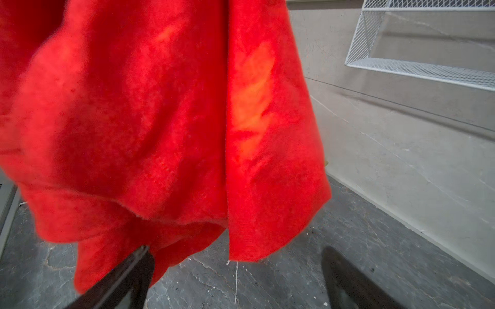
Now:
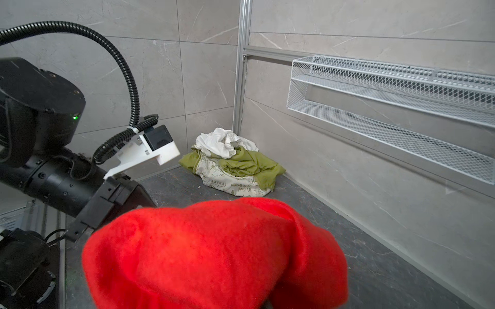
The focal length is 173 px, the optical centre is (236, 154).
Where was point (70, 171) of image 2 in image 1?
moved
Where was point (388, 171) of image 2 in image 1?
out of view
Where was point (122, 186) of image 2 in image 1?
moved
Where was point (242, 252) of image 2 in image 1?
moved
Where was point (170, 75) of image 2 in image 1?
hidden
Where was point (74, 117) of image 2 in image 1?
moved
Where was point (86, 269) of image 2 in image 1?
moved
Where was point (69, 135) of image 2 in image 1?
moved
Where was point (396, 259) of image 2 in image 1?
out of view
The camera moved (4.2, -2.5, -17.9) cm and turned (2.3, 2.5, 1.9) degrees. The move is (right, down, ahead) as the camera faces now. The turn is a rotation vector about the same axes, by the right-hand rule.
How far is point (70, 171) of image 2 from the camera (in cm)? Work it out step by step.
Match in image 1: it moved, so can't triangulate
Depth by eye ≈ 18.9 cm
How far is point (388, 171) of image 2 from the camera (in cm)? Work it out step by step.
Match in image 1: out of view, so can't triangulate
Depth by eye ≈ 48.2 cm
